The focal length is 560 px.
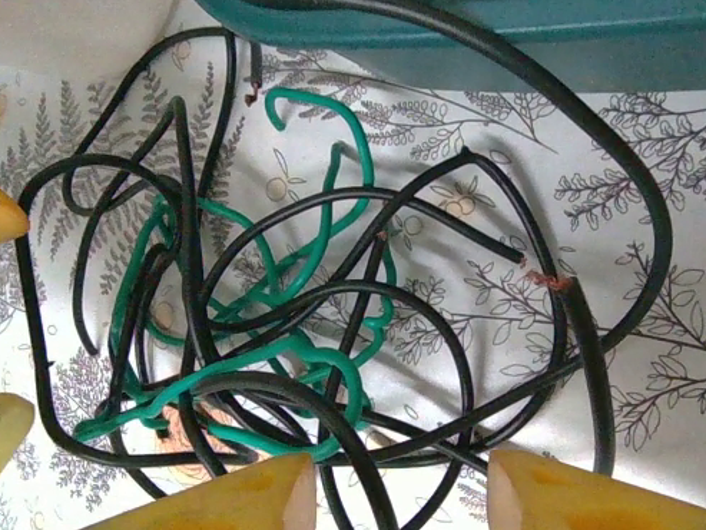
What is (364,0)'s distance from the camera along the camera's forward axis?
0.088 m

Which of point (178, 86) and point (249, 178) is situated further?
point (178, 86)

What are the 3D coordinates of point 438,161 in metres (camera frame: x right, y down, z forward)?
(0.024, -0.029, 0.156)

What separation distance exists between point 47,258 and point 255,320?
0.138 metres

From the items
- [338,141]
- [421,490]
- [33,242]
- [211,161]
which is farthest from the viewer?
[33,242]

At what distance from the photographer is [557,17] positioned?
0.077m

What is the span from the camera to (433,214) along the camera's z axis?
15.0 cm

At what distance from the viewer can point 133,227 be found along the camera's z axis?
0.732 feet

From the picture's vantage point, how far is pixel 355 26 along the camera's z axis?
94mm

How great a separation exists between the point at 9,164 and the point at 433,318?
229 mm

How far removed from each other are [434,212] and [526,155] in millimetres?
28

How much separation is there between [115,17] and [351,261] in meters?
0.123

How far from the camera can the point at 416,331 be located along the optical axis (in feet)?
0.515

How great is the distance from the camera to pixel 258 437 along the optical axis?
17.1cm

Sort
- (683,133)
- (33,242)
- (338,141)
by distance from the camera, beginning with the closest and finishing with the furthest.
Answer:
(683,133), (338,141), (33,242)

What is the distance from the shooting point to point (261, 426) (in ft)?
0.575

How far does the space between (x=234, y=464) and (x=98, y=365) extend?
0.081 m

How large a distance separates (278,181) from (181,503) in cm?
12.6

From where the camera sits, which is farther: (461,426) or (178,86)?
(178,86)

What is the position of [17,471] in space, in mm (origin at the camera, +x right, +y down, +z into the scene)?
(-147, 91, 254)

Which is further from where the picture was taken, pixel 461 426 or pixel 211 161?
pixel 211 161

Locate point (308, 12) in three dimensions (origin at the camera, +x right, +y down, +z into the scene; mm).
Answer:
(-8, -45, 99)

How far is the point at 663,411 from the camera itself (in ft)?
0.402
